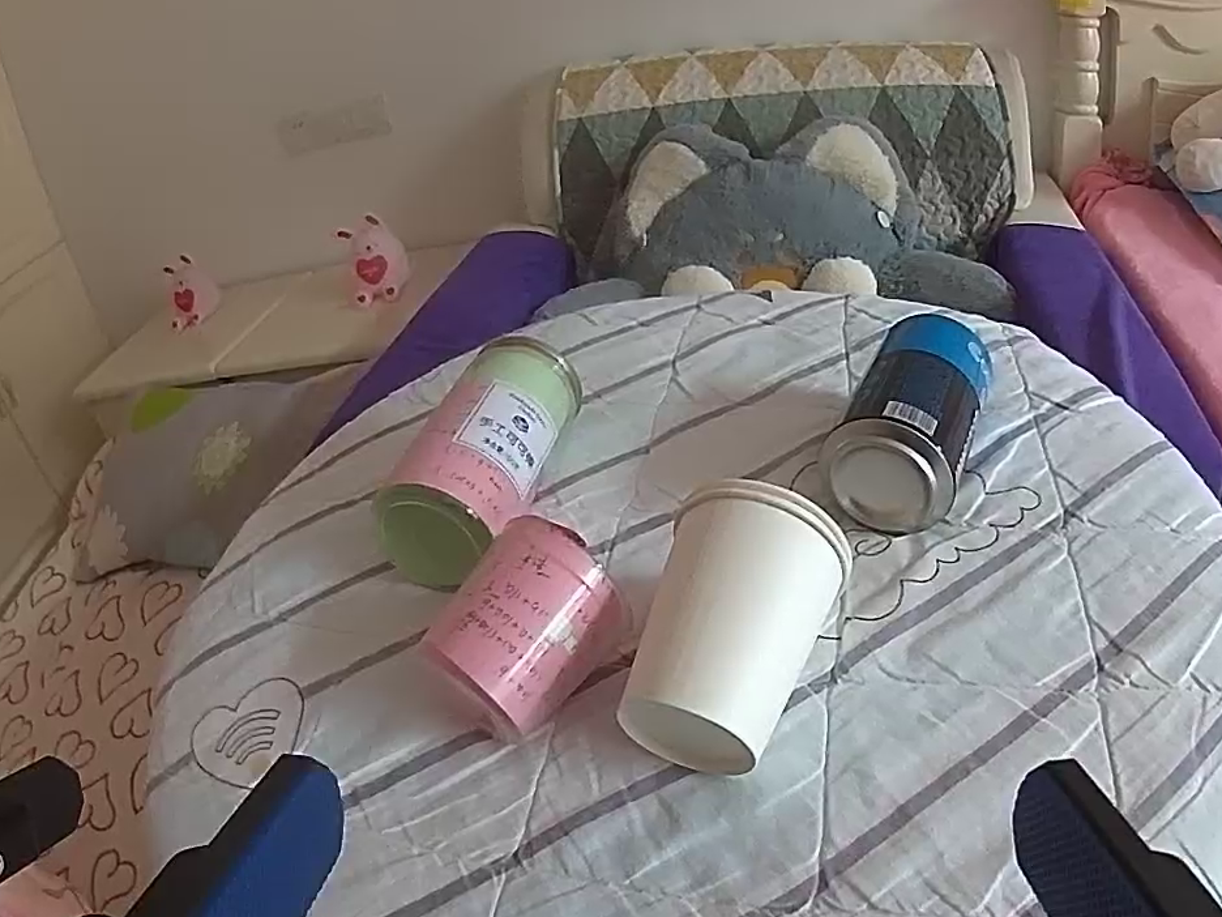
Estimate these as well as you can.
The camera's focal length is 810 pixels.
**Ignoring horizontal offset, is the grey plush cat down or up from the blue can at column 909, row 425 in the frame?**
up

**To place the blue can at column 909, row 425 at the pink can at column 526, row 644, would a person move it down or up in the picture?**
down

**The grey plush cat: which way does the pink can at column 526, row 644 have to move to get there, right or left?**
right

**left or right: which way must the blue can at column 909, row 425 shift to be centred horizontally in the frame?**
left

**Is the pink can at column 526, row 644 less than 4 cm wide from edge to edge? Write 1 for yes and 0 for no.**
0

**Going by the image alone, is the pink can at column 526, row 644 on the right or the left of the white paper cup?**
left

